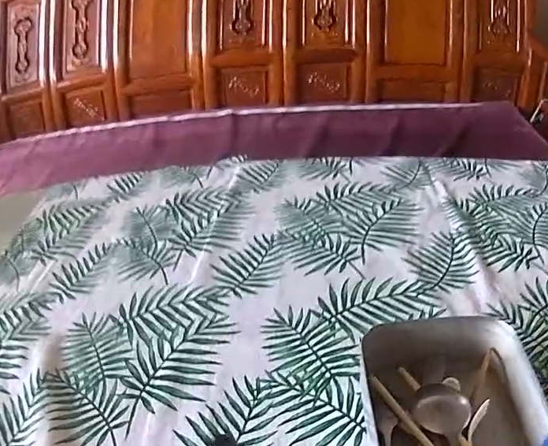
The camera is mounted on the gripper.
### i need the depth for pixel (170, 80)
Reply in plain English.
I'd estimate 132.5 cm.

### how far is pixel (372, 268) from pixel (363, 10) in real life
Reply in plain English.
Roughly 96.6 cm.

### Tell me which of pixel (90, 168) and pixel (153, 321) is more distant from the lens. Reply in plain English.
Probably pixel (90, 168).

